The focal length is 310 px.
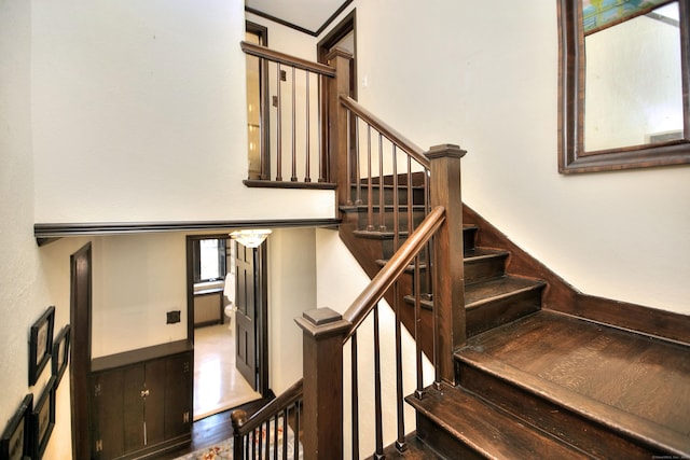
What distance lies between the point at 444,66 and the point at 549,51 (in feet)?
2.67

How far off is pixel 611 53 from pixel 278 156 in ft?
6.43

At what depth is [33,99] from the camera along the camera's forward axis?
4.88ft

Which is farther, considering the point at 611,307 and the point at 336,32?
the point at 336,32

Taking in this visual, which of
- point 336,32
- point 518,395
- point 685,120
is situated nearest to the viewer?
point 518,395

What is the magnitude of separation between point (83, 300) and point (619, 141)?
3909 mm

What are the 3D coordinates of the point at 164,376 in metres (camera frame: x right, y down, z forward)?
(-1.96, 1.59, 3.42)

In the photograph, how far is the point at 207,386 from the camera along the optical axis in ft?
14.7

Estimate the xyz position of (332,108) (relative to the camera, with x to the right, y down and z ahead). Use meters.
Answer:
(-0.09, -0.87, 2.25)

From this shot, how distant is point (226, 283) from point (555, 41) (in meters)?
5.58

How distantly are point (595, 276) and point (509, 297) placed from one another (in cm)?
55

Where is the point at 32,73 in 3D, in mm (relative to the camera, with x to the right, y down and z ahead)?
(-1471, -737, 1483)

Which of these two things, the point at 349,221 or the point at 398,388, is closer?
the point at 398,388

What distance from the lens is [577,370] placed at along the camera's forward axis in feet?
4.08

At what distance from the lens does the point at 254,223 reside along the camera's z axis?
2062 mm

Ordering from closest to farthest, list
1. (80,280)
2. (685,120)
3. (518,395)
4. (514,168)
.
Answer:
(518,395) < (685,120) < (514,168) < (80,280)

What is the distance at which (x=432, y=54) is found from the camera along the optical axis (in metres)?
2.68

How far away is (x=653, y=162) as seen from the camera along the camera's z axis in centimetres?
154

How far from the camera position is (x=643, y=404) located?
3.39ft

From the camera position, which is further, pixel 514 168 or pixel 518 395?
pixel 514 168

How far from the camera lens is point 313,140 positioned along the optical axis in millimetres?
4238

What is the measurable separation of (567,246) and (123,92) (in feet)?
8.75

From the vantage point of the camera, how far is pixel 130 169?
1.71 m
